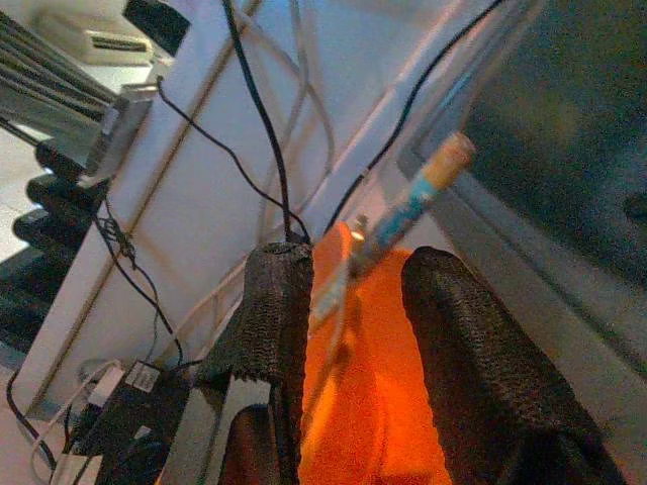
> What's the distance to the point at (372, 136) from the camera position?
About 46.1 centimetres.
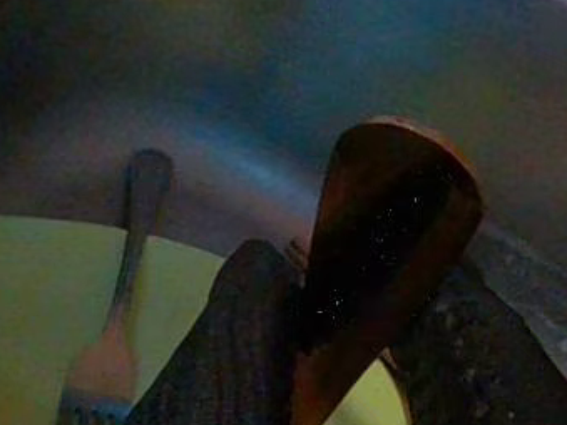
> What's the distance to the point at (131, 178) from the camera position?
About 34.3 centimetres.
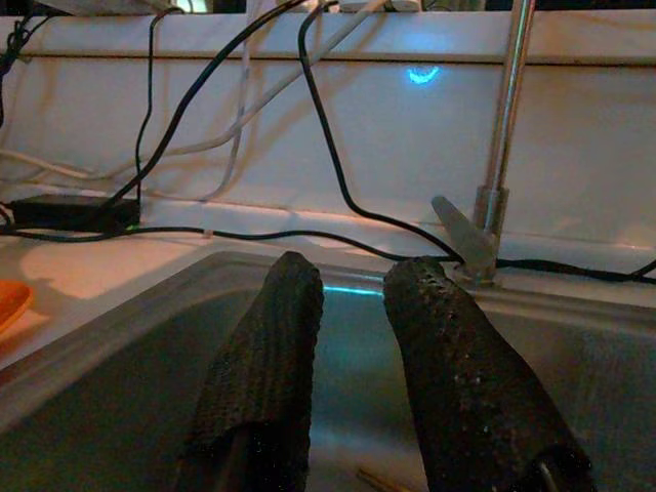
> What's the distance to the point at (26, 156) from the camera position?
About 54.8 centimetres.
